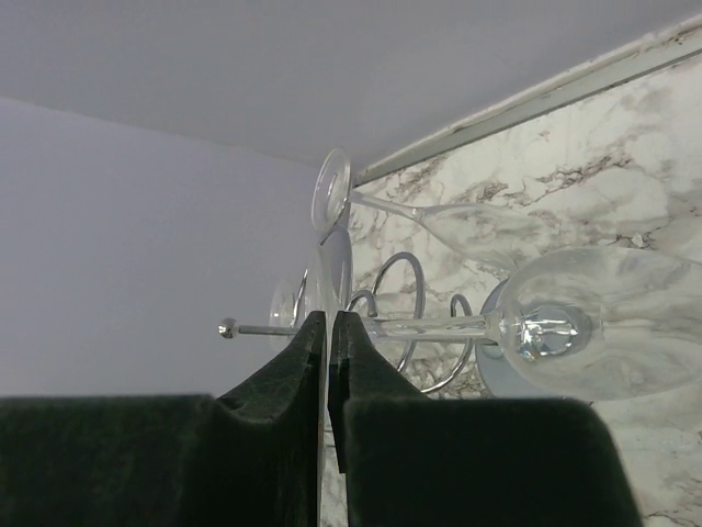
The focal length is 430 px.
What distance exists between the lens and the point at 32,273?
0.70 m

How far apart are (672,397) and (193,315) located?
0.72m

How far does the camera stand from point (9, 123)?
0.69 meters

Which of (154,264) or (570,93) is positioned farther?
(154,264)

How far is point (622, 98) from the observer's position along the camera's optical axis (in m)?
0.38

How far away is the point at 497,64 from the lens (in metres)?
0.45

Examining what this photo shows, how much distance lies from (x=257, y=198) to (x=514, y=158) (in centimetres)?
52.1

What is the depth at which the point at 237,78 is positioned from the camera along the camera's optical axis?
0.56 meters

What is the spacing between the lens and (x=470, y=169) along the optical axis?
1.850 feet

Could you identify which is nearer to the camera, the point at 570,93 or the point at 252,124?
the point at 570,93

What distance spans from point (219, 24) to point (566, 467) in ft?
1.68

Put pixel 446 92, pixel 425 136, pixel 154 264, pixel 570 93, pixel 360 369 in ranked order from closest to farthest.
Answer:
pixel 360 369
pixel 570 93
pixel 446 92
pixel 425 136
pixel 154 264

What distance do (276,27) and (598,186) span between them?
34.9 cm

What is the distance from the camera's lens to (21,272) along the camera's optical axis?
0.69 m

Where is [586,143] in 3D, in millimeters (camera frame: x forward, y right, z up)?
(411, 224, 117)

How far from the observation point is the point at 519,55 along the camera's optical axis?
43.2 centimetres

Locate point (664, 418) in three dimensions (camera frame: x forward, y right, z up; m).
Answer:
(0.317, 0.231, -0.114)
